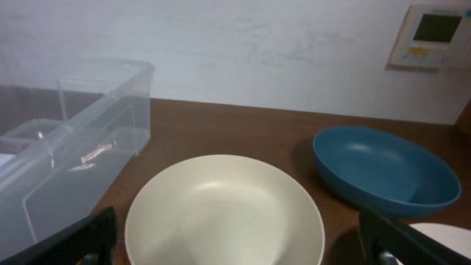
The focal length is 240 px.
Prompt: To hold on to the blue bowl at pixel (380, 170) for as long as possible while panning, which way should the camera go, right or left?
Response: right

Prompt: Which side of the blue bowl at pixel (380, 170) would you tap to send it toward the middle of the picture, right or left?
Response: right

